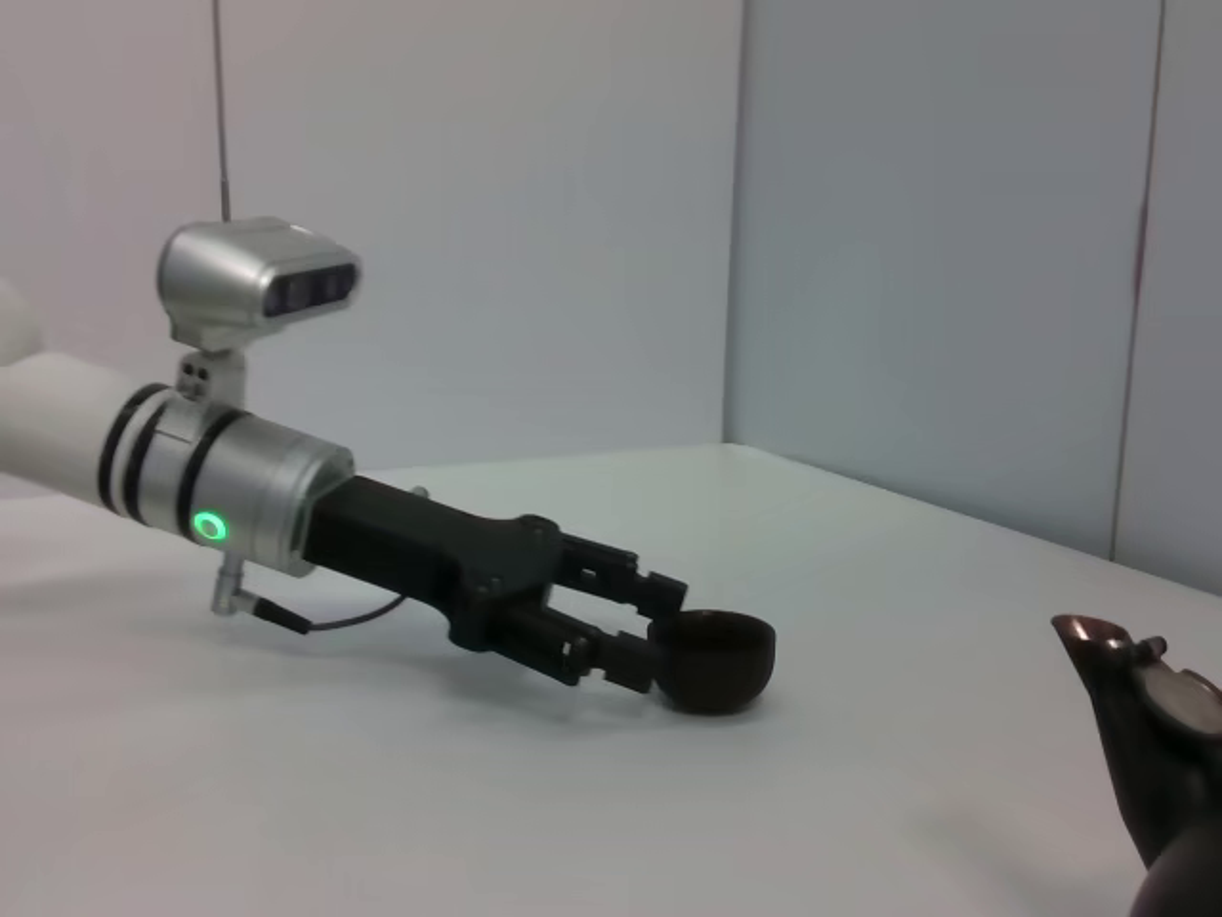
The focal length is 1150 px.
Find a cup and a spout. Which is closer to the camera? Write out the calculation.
Cup: at (715, 661), depth ~ 43.8 cm
Spout: at (1137, 709), depth ~ 27.8 cm
Depths: 27.8 < 43.8
Closer: spout
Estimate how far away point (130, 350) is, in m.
0.746
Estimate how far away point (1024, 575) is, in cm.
64.3
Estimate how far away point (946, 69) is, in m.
0.745
